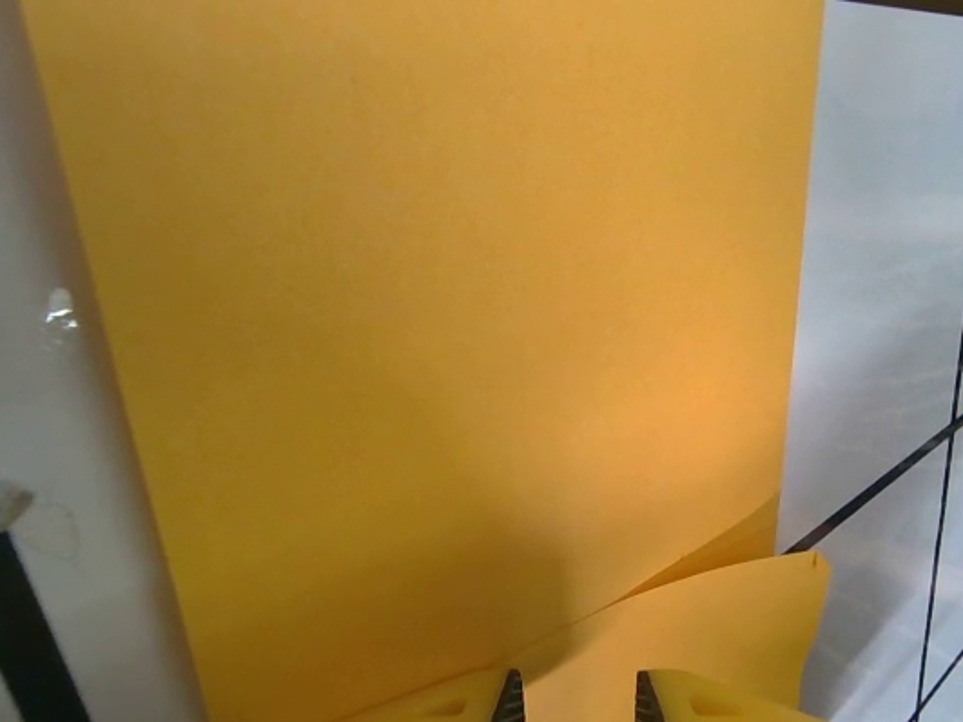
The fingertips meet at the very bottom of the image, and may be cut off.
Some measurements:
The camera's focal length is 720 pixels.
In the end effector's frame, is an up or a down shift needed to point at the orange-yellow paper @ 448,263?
up
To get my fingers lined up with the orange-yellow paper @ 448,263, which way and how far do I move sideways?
14mm left
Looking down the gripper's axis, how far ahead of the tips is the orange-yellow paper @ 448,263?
6mm
